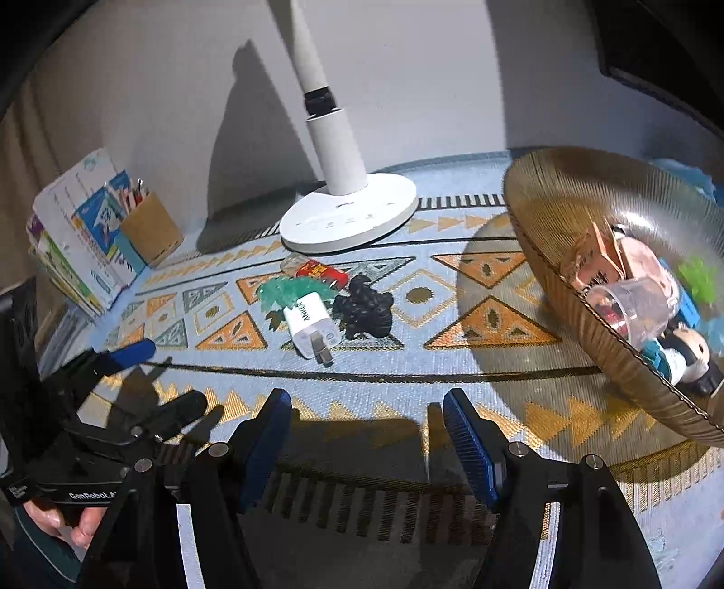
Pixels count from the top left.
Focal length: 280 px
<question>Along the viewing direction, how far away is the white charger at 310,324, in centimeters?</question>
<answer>16 centimeters</answer>
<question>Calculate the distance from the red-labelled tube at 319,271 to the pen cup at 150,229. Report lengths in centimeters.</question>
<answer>41 centimeters</answer>
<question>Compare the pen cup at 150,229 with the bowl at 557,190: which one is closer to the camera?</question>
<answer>the bowl</answer>
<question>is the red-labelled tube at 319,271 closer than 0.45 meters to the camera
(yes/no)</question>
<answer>yes</answer>
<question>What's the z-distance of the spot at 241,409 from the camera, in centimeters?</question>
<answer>17 centimeters</answer>
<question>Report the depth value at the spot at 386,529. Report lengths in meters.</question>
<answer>0.10 meters</answer>
